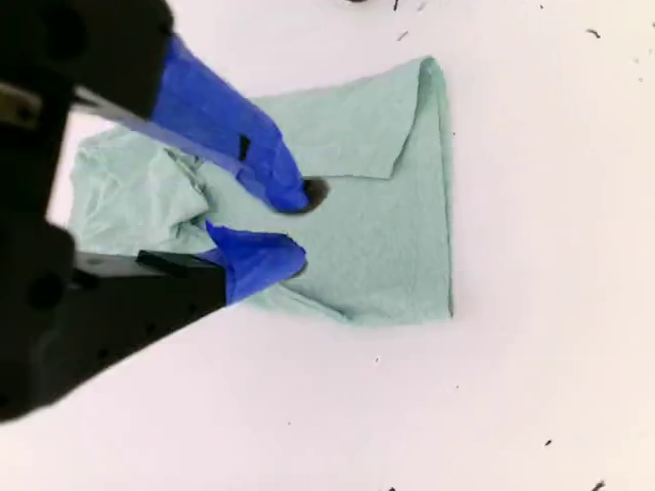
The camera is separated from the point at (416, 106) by 10.8 inches.
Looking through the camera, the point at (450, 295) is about 10.3 inches away.
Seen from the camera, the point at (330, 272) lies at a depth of 11.5 inches.
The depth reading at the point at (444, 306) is 10.2 inches.
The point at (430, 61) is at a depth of 10.9 inches.
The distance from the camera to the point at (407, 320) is 10.5 inches.
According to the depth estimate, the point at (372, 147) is 11.3 inches from the camera.
